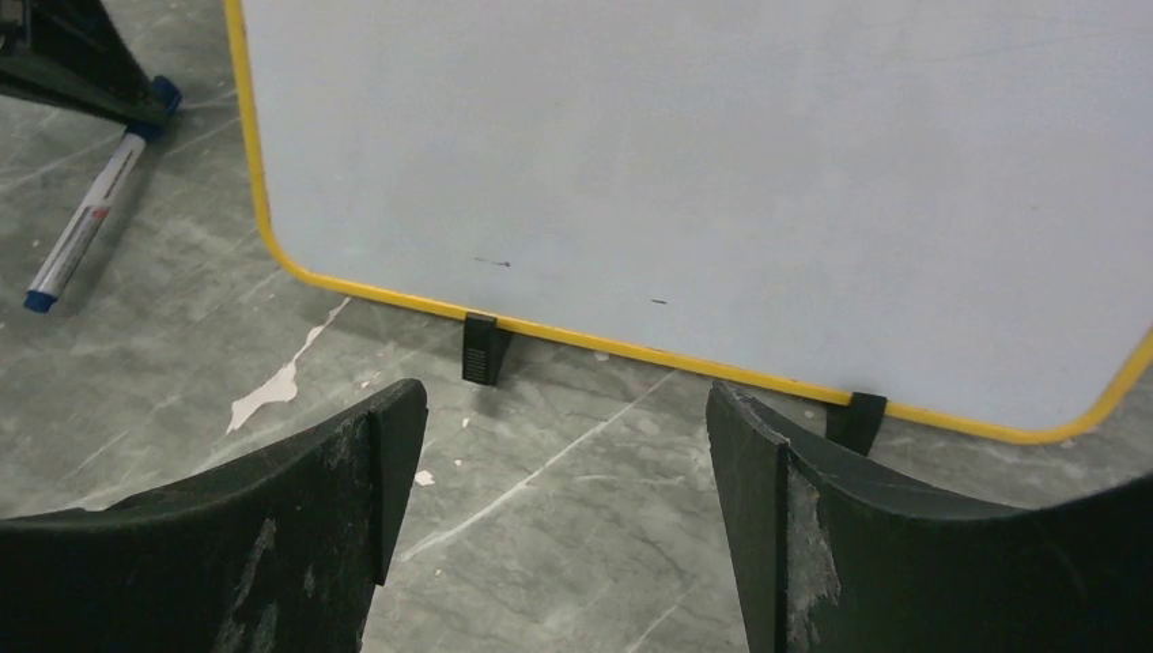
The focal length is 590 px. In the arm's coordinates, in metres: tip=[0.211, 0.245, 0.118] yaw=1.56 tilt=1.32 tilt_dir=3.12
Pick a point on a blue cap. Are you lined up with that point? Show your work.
Blue cap: at (37, 302)
Spot straight below the gripper: (566, 483)
Error right in the image ~ -0.239 m
Error up in the image ~ 0.073 m
Image right, in the arm's axes = (cos(yaw), sin(yaw)) = (cos(1.56), sin(1.56)) = (0.011, 1.000)
Image up, in the arm's axes = (-sin(yaw), cos(yaw)) = (-1.000, 0.011)
Move = error right * image right + error up * image up = -0.239 * (0.011, 1.000) + 0.073 * (-1.000, 0.011) = (-0.076, -0.238) m
Target = tip + move = (0.211, 0.245) + (-0.076, -0.238) = (0.135, 0.007) m
Distance to move = sqrt((-0.076)**2 + (-0.238)**2) = 0.250 m
Lined up (within 0.02 m)? 0.250 >= 0.02, so no
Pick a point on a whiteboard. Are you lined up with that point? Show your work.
Whiteboard: at (811, 193)
Spot straight below the gripper: (566, 483)
Error right in the image ~ 0.082 m
Error up in the image ~ 0.080 m
Image right, in the arm's axes = (cos(yaw), sin(yaw)) = (cos(1.56), sin(1.56)) = (0.011, 1.000)
Image up, in the arm's axes = (-sin(yaw), cos(yaw)) = (-1.000, 0.011)
Move = error right * image right + error up * image up = 0.082 * (0.011, 1.000) + 0.080 * (-1.000, 0.011) = (-0.079, 0.083) m
Target = tip + move = (0.211, 0.245) + (-0.079, 0.083) = (0.132, 0.328) m
Distance to move = sqrt((-0.079)**2 + 0.083**2) = 0.115 m
Lined up (within 0.02 m)? 0.115 >= 0.02, so no
